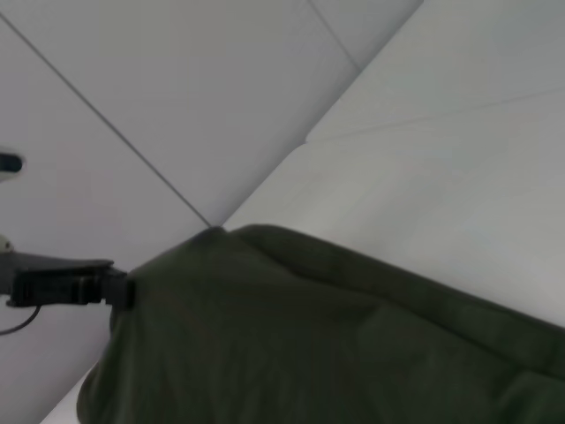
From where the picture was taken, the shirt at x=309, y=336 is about 37.6 cm away.
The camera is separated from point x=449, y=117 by 56.5 cm.
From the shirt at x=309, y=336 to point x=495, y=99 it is 31.0 cm.
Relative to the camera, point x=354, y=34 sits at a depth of 97.2 cm.
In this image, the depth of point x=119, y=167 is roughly 79.1 cm.
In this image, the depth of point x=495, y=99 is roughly 52.5 cm.
